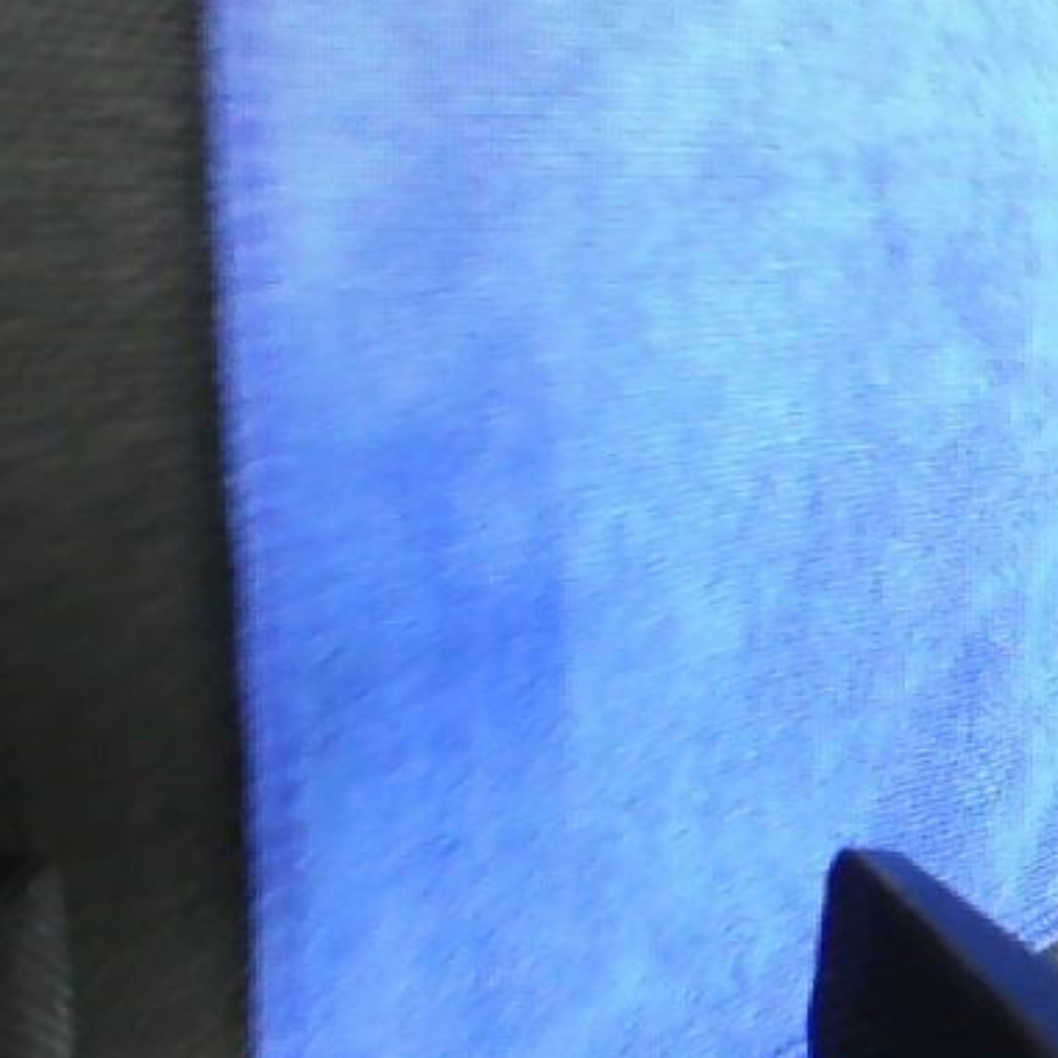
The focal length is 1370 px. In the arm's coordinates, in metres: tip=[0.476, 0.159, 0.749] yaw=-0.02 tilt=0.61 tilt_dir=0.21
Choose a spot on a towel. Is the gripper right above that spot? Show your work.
Towel: pixel (783, 402)
Where the gripper would land: (284, 841)
Offset right in the picture: about 0.080 m
Offset up in the picture: about 0.043 m
Picture right, in the arm's axes = (cos(yaw), sin(yaw)) = (cos(-0.02), sin(-0.02)) = (1.000, -0.020)
Picture up, in the arm's axes = (-sin(yaw), cos(yaw)) = (0.020, 1.000)
Move = offset right * picture right + offset up * picture up = 0.080 * (1.000, -0.020) + 0.043 * (0.020, 1.000) = (0.081, 0.041) m
Goal = tip + move = (0.476, 0.159) + (0.081, 0.041) = (0.557, 0.200) m
Length of the move = sqrt(0.081^2 + 0.041^2) = 0.091 m
Lined up (within 0.02 m)? 0.091 >= 0.02, so no
